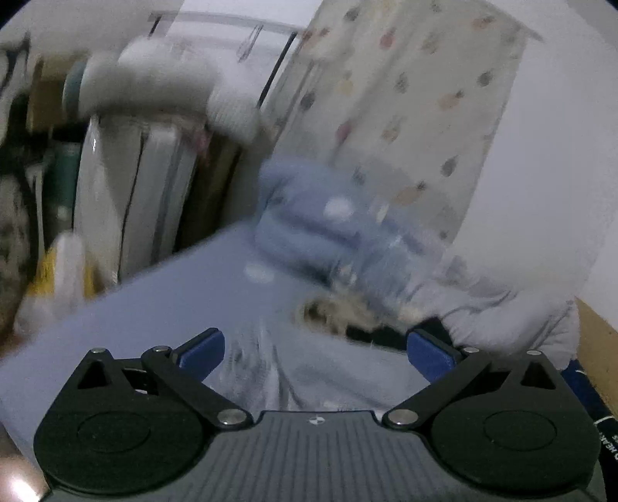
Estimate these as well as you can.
point column 439, row 128 depth beyond point column 249, row 241:
16cm
point column 545, row 283 vs point column 274, row 334 depth delta:
60cm
camera range to the crumpled pale blue-grey garment at column 328, row 371:
54cm
the blue-sheeted bed at column 174, row 293 z-depth:
59cm
point column 334, row 192 distance from viewpoint:
88cm
point column 100, row 141 depth (from camera):
66cm
